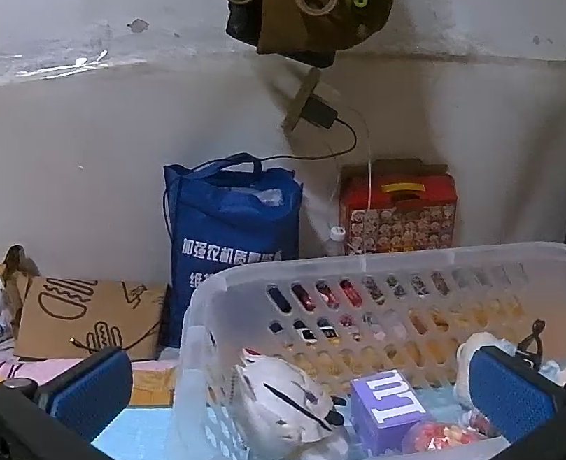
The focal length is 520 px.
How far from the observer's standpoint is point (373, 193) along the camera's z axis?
105.9 cm

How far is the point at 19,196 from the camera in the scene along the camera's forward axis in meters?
0.945

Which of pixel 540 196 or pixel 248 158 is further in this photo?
pixel 540 196

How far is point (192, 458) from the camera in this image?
18.3cm

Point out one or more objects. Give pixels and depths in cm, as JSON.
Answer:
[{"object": "light blue table", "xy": [139, 443], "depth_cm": 33.9}, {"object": "purple box", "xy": [387, 408], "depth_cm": 30.4}, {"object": "red box", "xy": [398, 204], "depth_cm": 107.1}, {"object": "blue bag", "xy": [234, 225], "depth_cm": 90.7}, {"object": "white plush toy", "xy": [286, 401], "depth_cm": 27.5}]

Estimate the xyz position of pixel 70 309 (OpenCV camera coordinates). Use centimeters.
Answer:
(-42.5, 15.8, 97.3)

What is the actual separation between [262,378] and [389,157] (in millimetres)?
864

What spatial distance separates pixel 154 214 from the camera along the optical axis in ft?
3.333

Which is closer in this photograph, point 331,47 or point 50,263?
point 331,47

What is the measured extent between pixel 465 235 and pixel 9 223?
1.014 m

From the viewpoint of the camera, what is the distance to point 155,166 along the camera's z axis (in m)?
0.985

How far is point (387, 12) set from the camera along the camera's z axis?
30.53 inches

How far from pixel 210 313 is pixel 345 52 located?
0.819 meters

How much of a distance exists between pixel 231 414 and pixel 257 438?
0.063ft

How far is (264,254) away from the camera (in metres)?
0.926

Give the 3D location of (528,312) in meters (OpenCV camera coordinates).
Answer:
(0.179, 0.061, 0.348)

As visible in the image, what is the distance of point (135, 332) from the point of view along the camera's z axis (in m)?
0.965

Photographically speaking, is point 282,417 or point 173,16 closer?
point 282,417
